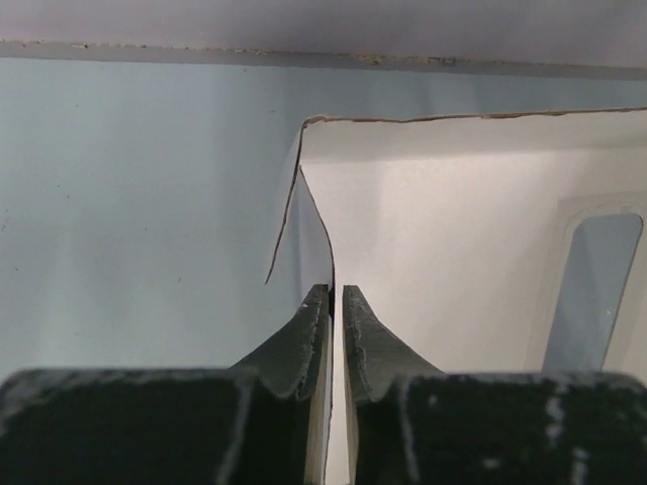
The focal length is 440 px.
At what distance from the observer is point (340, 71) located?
0.45 meters

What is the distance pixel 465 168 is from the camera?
0.21m

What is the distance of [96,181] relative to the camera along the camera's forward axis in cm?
38.6

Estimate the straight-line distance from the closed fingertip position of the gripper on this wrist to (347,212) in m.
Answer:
0.07

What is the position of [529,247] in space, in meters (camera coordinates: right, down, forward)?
(0.106, 0.002, 0.218)

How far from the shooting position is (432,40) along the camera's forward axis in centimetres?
45.4

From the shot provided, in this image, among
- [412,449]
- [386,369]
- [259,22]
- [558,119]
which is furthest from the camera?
[259,22]

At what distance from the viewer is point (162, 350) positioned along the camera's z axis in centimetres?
34.2

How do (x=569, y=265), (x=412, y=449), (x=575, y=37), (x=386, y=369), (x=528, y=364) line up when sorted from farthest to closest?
(x=575, y=37)
(x=569, y=265)
(x=528, y=364)
(x=386, y=369)
(x=412, y=449)

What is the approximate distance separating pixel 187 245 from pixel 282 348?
0.30 meters

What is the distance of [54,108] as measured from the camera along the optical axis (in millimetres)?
407

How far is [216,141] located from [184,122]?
0.120 feet

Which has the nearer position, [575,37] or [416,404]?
[416,404]

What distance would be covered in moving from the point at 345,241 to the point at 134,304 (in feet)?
0.72

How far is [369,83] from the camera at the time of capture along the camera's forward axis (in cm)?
45.1

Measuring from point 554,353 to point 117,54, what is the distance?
0.50m

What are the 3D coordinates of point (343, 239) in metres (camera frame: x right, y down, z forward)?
(0.010, -0.001, 0.211)

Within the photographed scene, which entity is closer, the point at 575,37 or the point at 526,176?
the point at 526,176

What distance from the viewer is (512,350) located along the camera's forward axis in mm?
234

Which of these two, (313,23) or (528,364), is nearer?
(528,364)

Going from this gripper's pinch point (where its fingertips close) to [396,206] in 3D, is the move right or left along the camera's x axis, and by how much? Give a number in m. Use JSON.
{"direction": "right", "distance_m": 0.031}

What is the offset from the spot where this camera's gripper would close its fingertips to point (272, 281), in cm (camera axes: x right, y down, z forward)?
(-4.7, 1.3, 21.9)

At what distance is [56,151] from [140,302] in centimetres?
16.2

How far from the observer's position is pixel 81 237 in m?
0.37

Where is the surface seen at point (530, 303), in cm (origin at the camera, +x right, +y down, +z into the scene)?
(11.1, 3.3, 22.8)

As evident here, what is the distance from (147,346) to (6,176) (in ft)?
0.64

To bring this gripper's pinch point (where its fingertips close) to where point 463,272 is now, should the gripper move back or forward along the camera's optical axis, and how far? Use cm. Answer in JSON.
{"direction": "forward", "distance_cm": 6.9}
